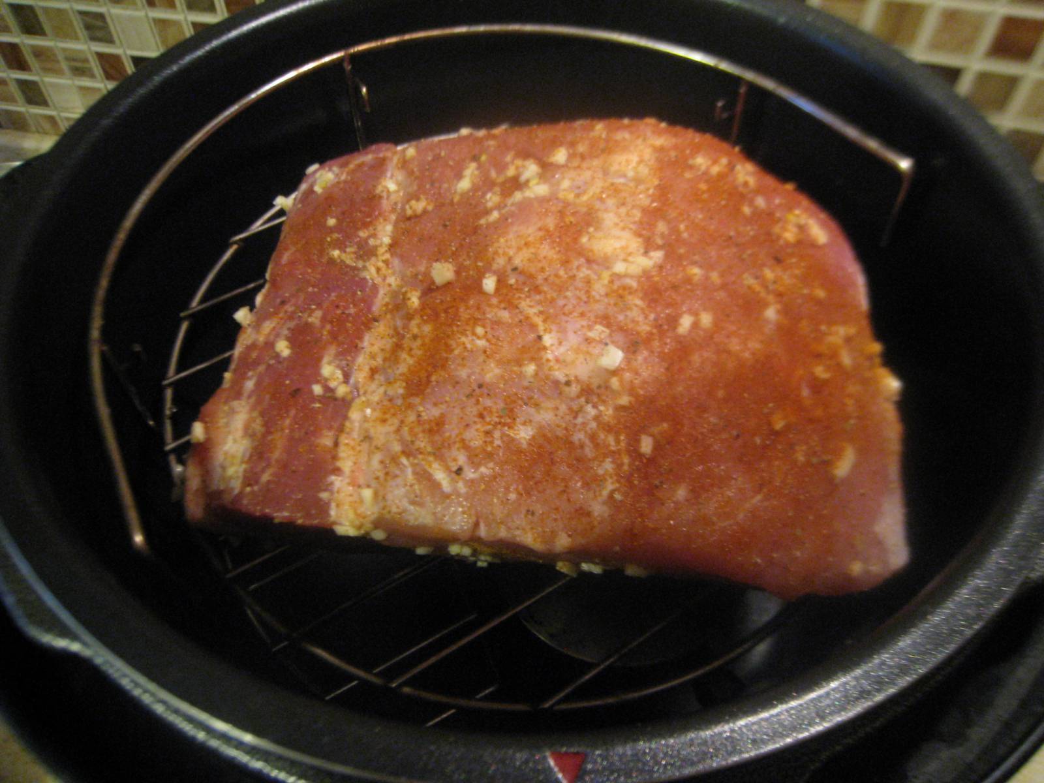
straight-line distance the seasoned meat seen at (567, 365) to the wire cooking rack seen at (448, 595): 8.7 centimeters
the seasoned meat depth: 23.1 centimeters
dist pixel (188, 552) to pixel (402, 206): 10.2 centimeters
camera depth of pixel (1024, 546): 19.7 centimeters
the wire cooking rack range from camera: 28.5 centimeters
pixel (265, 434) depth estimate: 23.8 centimeters
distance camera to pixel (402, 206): 26.0 centimeters
